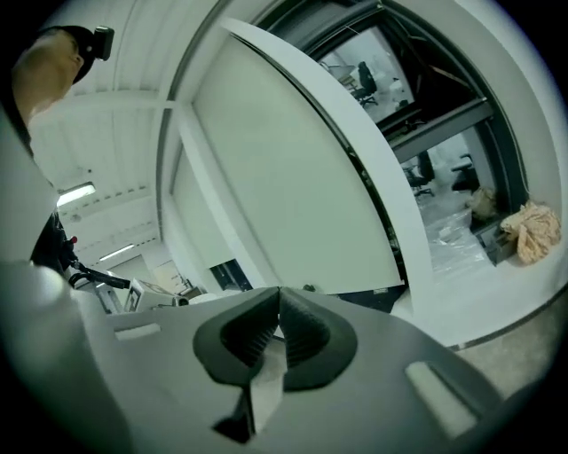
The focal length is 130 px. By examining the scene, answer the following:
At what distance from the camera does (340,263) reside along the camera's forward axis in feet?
1.88

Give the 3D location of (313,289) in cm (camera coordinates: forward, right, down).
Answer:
(68.7, 16.4, 37.2)

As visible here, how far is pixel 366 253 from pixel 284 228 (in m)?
0.41

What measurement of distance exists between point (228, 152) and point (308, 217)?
26.62 inches

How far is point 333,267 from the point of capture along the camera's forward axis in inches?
23.65

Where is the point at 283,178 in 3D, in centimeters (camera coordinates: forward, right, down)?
(61.4, -0.4, -21.1)

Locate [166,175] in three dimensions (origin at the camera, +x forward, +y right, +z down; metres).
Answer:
(1.538, -1.758, -0.715)

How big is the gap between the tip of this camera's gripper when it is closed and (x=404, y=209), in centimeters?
38.7

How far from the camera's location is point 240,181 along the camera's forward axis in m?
0.80

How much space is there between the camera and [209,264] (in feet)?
5.70

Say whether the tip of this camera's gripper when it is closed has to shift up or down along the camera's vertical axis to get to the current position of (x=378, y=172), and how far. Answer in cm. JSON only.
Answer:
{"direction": "up", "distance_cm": 18.8}

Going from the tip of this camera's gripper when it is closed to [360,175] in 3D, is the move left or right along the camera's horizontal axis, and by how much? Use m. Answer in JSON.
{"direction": "right", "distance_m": 0.282}

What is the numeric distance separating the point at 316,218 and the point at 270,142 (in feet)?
1.41

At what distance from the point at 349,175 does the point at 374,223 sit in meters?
0.21

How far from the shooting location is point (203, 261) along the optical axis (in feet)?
6.11

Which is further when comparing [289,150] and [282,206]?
[282,206]

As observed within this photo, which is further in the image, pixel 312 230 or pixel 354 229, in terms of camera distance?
pixel 312 230

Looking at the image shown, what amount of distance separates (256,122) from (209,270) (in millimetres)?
2190

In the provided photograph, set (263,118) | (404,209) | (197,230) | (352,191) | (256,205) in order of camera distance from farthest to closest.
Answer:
1. (197,230)
2. (256,205)
3. (263,118)
4. (352,191)
5. (404,209)

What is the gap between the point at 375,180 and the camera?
310 millimetres

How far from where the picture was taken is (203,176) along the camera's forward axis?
845mm

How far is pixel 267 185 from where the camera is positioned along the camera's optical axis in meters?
0.68

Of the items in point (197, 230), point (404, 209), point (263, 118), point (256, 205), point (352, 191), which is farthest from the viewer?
point (197, 230)

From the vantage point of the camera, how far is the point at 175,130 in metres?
1.03

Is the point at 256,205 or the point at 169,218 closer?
the point at 256,205

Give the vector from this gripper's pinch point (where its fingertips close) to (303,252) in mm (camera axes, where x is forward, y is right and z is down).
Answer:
(568, 109, 99)

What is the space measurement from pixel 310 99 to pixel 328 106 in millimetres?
214
